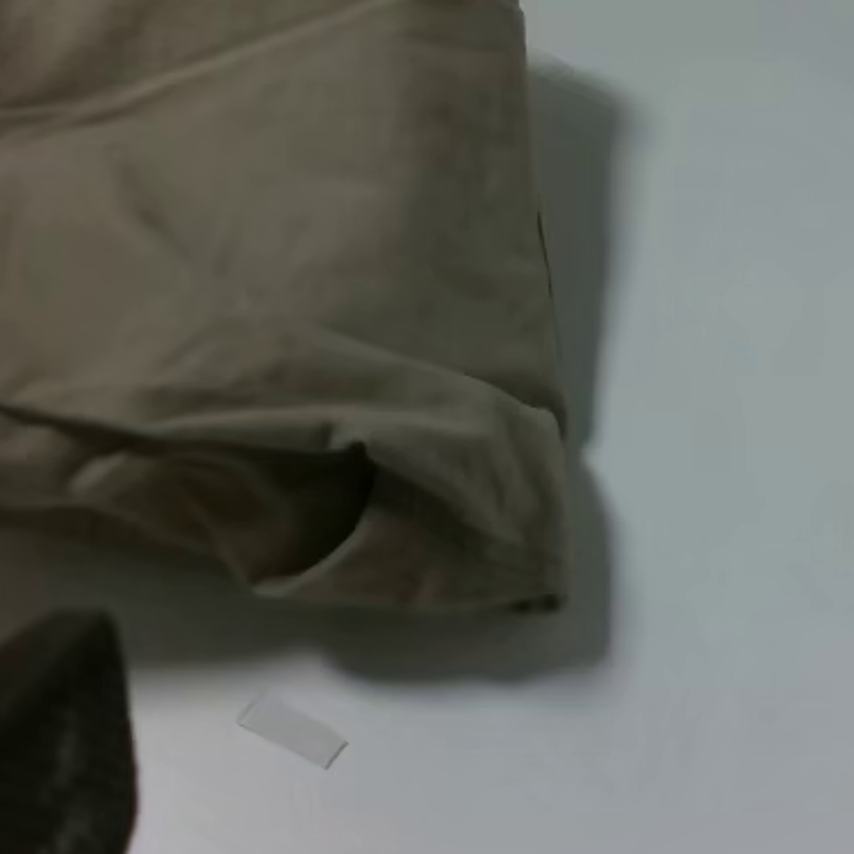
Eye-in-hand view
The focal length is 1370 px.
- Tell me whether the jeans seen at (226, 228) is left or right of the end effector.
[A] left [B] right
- [A]
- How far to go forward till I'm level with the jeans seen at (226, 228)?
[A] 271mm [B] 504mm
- [A]
